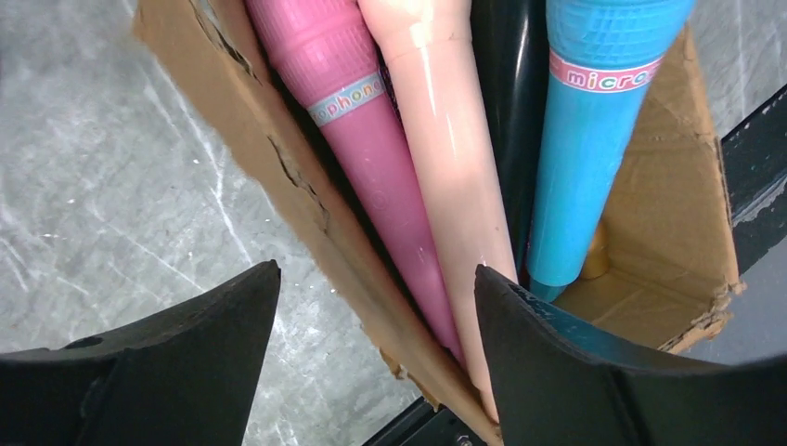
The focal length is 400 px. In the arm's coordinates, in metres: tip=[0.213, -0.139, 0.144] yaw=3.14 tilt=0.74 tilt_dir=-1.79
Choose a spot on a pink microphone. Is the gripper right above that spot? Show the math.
Pink microphone: at (313, 32)
Spot straight below the gripper: (346, 217)
Gap right in the picture ≈ -0.021 m
Gap up in the picture ≈ 0.089 m
Picture right, in the arm's axes = (cos(yaw), sin(yaw)) = (cos(3.14), sin(3.14)) = (-1.000, 0.002)
Picture up, in the arm's axes = (-sin(yaw), cos(yaw)) = (-0.002, -1.000)
Move = gap right × picture right + gap up × picture up = -0.021 × (-1.000, 0.002) + 0.089 × (-0.002, -1.000) = (0.021, -0.089) m
Goal = tip + move = (0.213, -0.139) + (0.021, -0.089) = (0.234, -0.228) m
Length of the move = √(0.021² + (-0.089)²) = 0.091 m
Lined up (within 0.02 m)? 0.091 ≥ 0.02, so no
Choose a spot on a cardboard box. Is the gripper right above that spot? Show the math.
Cardboard box: at (657, 301)
Spot straight below the gripper: (346, 217)
Gap right in the picture ≈ 0.167 m
Gap up in the picture ≈ -0.036 m
Picture right, in the arm's axes = (cos(yaw), sin(yaw)) = (cos(3.14), sin(3.14)) = (-1.000, 0.002)
Picture up, in the arm's axes = (-sin(yaw), cos(yaw)) = (-0.002, -1.000)
Move = gap right × picture right + gap up × picture up = 0.167 × (-1.000, 0.002) + (-0.036) × (-0.002, -1.000) = (-0.167, 0.036) m
Goal = tip + move = (0.213, -0.139) + (-0.167, 0.036) = (0.046, -0.103) m
Length of the move = √((-0.167)² + 0.036²) = 0.171 m
Lined up (within 0.02 m)? 0.171 ≥ 0.02, so no
